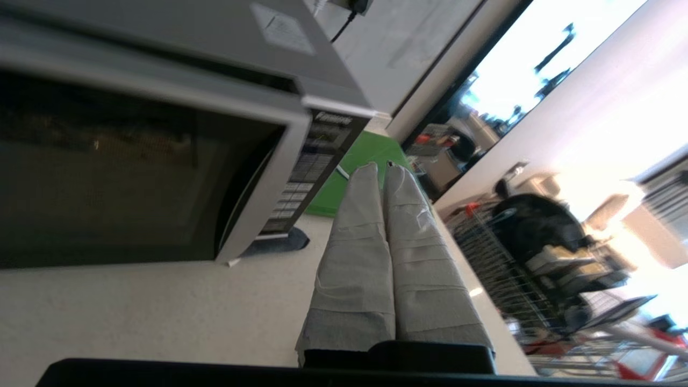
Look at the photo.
Operator: Given 200 cm, is pixel (516, 269) nearer the camera than that? Return a boolean.
Robot: true
Operator: Checking: how far is pixel (516, 269) from pixel (527, 236)? Answer in cm. Reply in plain English.
Robot: approx 12.2 cm
Operator: Where along the depth axis is pixel (572, 320), counting from the camera? Answer in cm. Reply in plain English.
Robot: Roughly 105.9 cm.
Operator: For this image, determine the depth of pixel (636, 336). Answer in cm. Reply in plain English.
Robot: That's 104.5 cm.
